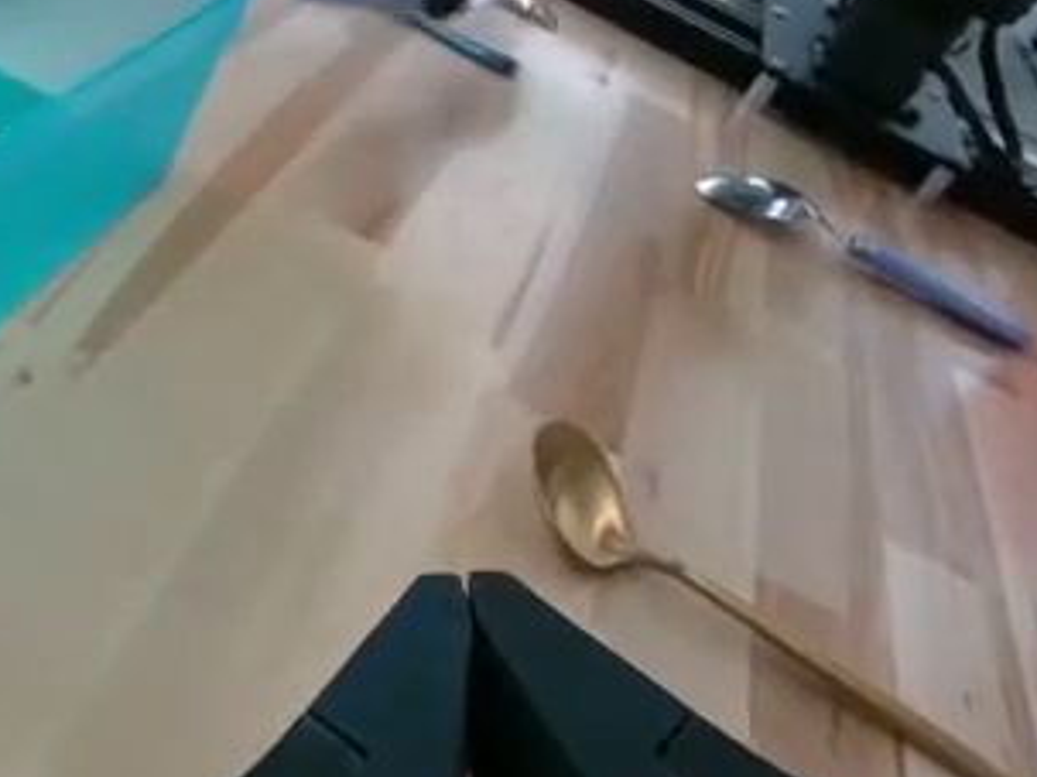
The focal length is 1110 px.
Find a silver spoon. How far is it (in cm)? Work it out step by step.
Location: (758, 200)
Edge pixels: (712, 176), (1026, 329)
Size in pixels = √((1026 − 712)² + (329 − 176)²) = 349 px
Real size ≈ 16.0 cm
Distance from the camera = focal length × real size / size in pixels = 1110 × 16.0 / 349 = 50.9 cm
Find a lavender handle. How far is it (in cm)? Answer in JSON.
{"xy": [881, 258], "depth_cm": 49.6}
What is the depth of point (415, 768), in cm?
6.6
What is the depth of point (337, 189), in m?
0.371
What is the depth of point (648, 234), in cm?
43.8
